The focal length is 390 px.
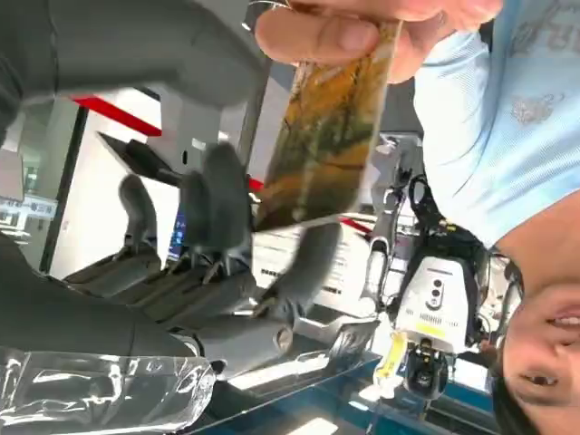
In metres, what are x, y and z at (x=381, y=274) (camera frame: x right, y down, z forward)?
(0.422, 0.266, 1.881)

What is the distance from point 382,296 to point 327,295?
20.644 feet

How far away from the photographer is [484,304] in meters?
1.71

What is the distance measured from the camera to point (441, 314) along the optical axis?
1.68 metres

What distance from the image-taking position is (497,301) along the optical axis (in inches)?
68.20

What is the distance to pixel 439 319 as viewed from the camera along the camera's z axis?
167.9 centimetres

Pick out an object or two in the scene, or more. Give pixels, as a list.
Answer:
- card (325, 136)

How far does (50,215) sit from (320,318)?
5709 mm

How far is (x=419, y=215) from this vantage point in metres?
1.85

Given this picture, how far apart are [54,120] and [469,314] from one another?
3.58 m

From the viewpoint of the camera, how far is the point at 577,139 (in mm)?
526

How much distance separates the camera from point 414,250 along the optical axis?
1808 mm

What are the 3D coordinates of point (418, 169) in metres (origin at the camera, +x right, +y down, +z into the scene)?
(0.634, -0.242, 2.017)

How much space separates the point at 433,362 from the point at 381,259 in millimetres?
503

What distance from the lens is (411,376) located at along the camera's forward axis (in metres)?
1.83
